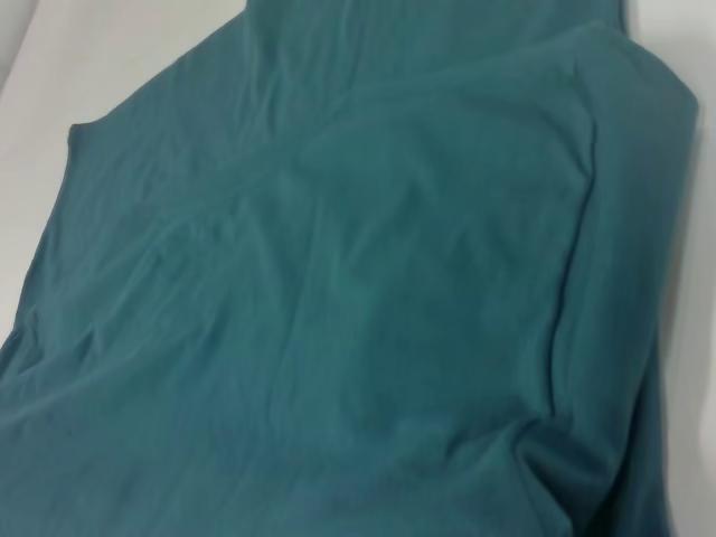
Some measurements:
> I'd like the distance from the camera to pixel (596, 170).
24.8cm
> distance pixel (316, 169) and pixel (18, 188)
52.3cm
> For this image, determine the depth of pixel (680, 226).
22.2cm
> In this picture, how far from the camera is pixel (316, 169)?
36.3cm
